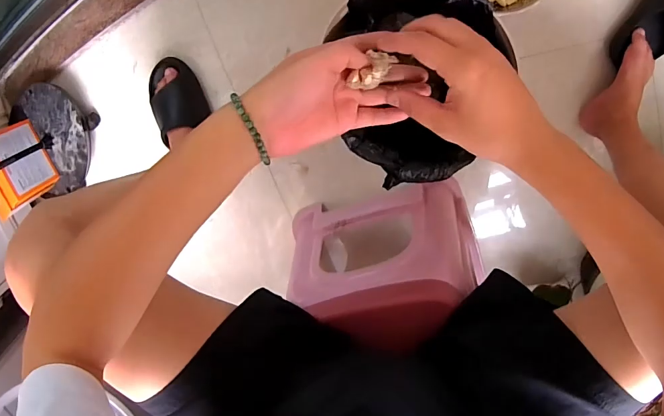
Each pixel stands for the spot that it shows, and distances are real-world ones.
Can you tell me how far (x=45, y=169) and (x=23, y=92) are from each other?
0.670 feet

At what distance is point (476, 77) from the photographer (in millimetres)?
265

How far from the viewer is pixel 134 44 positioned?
0.725 meters

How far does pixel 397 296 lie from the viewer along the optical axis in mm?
523

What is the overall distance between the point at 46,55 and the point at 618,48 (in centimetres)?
118.6

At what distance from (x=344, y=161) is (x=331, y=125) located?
0.438m

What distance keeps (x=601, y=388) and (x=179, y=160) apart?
42.7cm

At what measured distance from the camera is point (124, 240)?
28.6cm

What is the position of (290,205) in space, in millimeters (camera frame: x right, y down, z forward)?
(-83, -4, 818)

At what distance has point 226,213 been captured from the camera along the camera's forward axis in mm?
844

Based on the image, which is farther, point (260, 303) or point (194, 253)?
point (194, 253)

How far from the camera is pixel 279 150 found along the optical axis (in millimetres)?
323

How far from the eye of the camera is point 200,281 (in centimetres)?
96.8

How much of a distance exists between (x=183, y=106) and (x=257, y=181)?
207 millimetres

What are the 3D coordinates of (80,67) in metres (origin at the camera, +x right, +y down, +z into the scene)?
(-0.560, -0.318, 0.755)

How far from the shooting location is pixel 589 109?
0.640 m

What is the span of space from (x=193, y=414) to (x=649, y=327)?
0.429 metres

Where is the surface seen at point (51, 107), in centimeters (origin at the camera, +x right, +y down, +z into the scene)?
(-64.0, -23.5, 75.9)

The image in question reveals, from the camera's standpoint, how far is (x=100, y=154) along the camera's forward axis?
2.754ft
